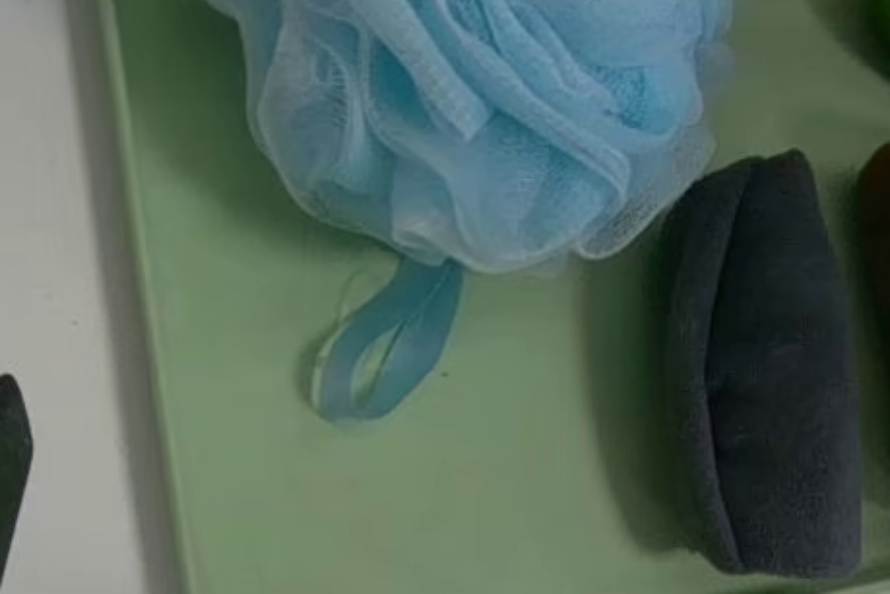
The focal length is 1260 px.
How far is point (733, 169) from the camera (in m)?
0.365
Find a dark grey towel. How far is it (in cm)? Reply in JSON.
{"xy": [759, 311], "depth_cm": 35.3}
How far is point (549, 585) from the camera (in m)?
0.368
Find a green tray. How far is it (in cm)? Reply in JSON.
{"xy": [433, 548], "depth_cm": 35.5}
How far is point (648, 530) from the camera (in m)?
0.384
